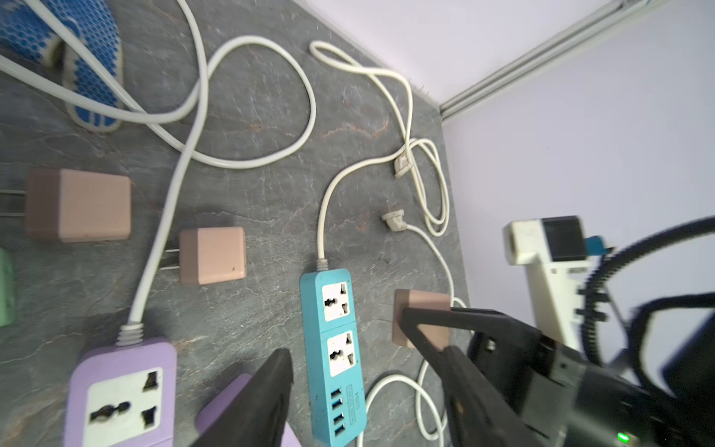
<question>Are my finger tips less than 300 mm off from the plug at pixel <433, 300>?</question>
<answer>Yes</answer>
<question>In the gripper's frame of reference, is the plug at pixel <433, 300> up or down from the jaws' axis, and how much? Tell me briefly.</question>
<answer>It's 55 mm down in the gripper's frame.</answer>
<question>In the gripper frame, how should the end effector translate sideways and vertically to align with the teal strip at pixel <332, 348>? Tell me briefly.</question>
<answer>Go 28 mm left and 137 mm down.</answer>
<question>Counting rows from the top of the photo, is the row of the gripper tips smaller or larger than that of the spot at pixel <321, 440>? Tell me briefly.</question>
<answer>The row number is smaller for the gripper tips.</answer>
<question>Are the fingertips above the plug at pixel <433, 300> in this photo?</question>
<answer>No.</answer>
